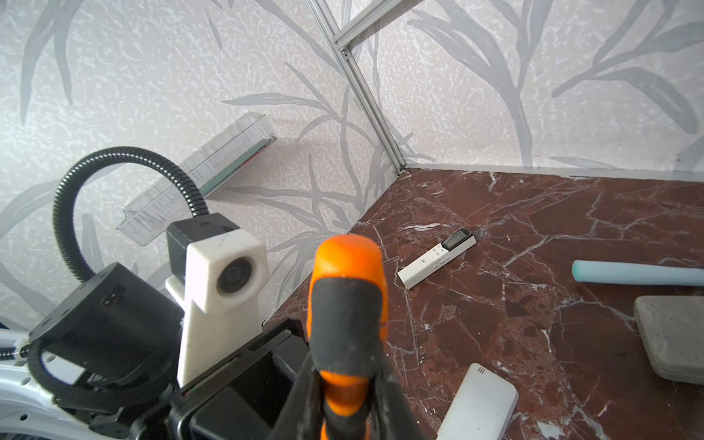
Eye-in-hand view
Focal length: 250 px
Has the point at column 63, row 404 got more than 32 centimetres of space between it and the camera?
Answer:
No.
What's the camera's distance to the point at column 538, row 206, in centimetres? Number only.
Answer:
43.9
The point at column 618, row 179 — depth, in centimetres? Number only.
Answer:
39.2
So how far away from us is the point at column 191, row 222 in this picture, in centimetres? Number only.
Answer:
12.3
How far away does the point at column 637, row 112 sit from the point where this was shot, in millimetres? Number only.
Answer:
363
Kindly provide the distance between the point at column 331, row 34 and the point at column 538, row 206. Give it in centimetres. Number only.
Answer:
62.5
